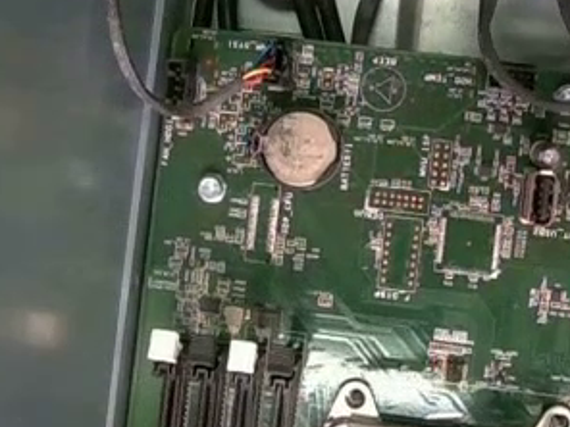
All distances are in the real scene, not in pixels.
Going straight from the point at (x=126, y=95) to the point at (x=197, y=85) covers 2.3 centimetres.
A straight line from the point at (x=25, y=418) to the point at (x=207, y=239) would be 6.5 centimetres long.
From the look of it, the point at (x=399, y=175) is 20.8 centimetres from the camera.
From where the picture was taken, the point at (x=509, y=152) is about 20.2 centimetres away.
The range from the camera to the point at (x=25, y=418) is 17.6 centimetres.
The straight-line distance between the point at (x=453, y=262) and the point at (x=509, y=152) is 3.4 centimetres.
Seen from the camera, the point at (x=126, y=95) lies at a depth of 20.0 centimetres.
